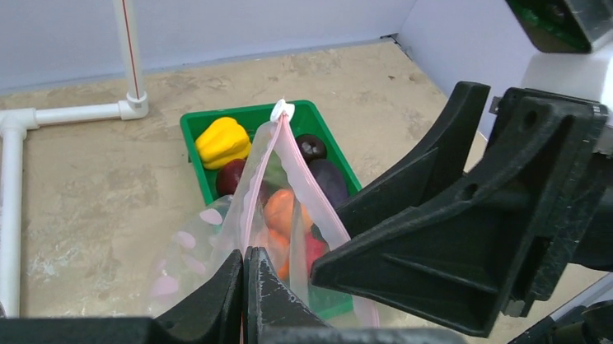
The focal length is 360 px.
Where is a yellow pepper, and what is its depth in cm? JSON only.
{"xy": [223, 145], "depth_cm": 55.8}
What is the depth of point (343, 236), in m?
0.191
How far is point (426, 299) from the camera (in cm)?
16.7
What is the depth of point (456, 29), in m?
0.850
